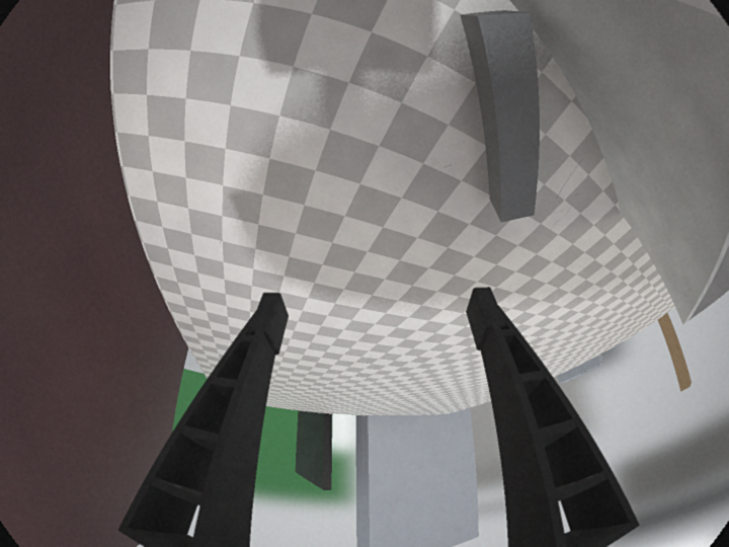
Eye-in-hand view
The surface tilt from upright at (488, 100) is 0°.
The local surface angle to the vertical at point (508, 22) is 90°.
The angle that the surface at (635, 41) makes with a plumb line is 0°.
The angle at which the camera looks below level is 37°.
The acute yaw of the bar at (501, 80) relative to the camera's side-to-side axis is 69°.
